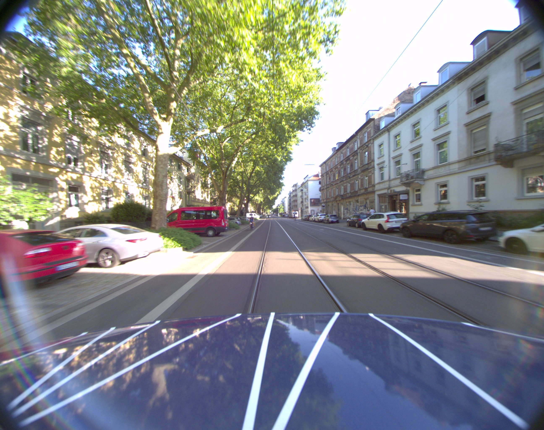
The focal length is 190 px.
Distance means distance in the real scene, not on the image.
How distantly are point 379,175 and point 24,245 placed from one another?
30.9 metres

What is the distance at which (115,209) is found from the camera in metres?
17.9

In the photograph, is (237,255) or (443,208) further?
(443,208)

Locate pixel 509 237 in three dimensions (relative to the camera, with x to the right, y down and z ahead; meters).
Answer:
(9.13, 0.80, 7.39)

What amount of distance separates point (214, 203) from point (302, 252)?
55881mm

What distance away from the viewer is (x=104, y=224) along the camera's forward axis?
15705 millimetres

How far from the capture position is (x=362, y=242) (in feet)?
33.8

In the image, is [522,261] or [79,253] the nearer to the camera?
[79,253]

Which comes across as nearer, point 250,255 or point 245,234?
point 250,255

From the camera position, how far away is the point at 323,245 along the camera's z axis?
32.0 feet

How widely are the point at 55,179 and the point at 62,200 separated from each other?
5.12 ft

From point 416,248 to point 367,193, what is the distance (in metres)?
23.2

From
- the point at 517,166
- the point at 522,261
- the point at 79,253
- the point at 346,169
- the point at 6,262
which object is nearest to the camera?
the point at 6,262

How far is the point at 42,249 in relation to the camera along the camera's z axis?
4415 mm

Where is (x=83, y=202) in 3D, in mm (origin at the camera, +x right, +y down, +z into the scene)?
(-16842, -1309, 16989)

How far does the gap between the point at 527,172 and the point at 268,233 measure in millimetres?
17367

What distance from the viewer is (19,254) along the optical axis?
161 inches

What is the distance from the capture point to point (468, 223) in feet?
29.7

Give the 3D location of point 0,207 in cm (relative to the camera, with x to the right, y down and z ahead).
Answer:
(-1302, -46, 912)

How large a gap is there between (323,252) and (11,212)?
1523 cm

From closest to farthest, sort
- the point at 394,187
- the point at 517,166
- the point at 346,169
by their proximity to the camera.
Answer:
the point at 517,166, the point at 394,187, the point at 346,169

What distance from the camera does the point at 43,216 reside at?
10349 mm

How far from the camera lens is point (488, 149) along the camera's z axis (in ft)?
44.2
